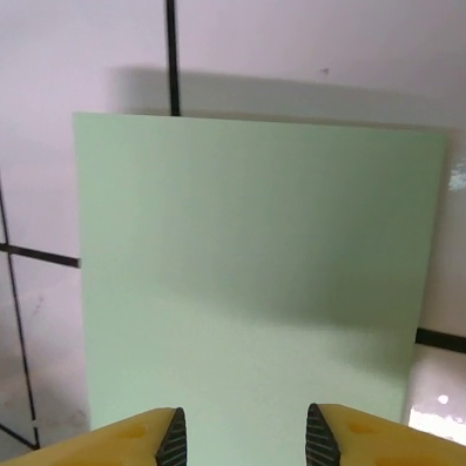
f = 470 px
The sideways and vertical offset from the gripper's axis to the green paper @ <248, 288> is 1 millimetre right and 8 millimetres up.
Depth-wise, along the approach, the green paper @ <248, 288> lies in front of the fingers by 43 millimetres.
